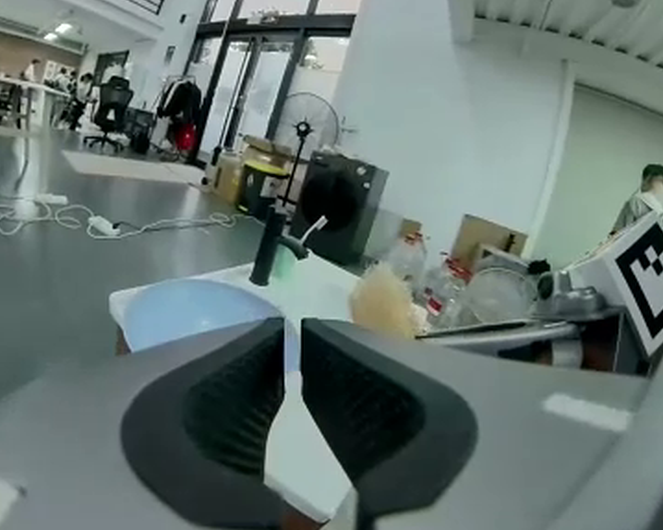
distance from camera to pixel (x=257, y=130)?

3569 mm

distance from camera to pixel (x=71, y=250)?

1029 mm

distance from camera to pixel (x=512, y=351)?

149 mm

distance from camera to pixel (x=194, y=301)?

429 mm

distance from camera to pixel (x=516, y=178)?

2287 mm

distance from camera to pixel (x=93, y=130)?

3370 mm

